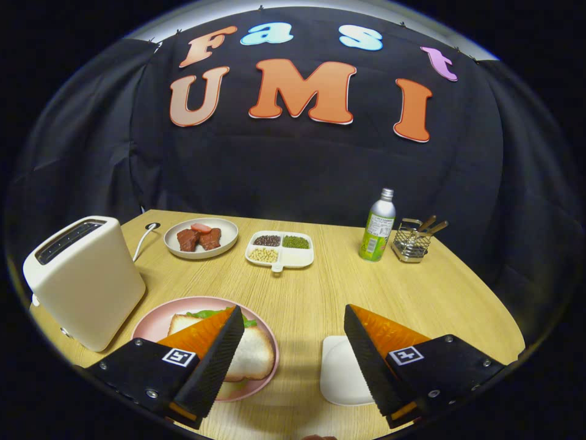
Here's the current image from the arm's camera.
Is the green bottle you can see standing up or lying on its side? The green bottle is standing upright.
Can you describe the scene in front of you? I see a light wooden table set with a white toaster, a sandwich on a pink plate, a plate of brown food, a divided white dish of small foods, a green bottle and a wire basket holding utensils. My two gripper fingers reach in from the bottom, with a white dish between them. Behind the table hangs a dark curtain with colorful letters reading "Fast UMI".
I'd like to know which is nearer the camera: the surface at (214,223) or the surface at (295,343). The surface at (295,343).
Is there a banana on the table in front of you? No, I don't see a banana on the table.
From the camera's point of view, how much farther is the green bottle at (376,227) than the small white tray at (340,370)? Approximately 27 centimetres.
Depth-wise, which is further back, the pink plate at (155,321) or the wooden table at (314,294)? The wooden table.
